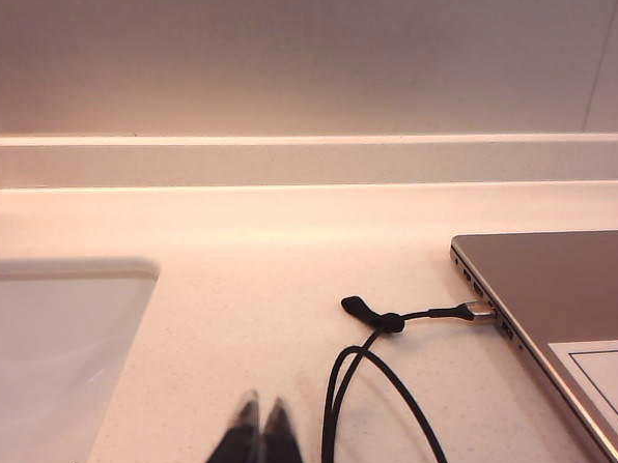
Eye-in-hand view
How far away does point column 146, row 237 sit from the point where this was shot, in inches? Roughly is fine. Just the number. 16
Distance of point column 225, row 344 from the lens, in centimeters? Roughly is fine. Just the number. 29
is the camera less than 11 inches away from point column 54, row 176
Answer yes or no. no
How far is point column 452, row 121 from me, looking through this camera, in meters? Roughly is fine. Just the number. 0.52
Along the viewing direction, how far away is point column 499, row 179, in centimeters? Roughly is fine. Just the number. 54
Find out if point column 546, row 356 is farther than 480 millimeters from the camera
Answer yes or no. no
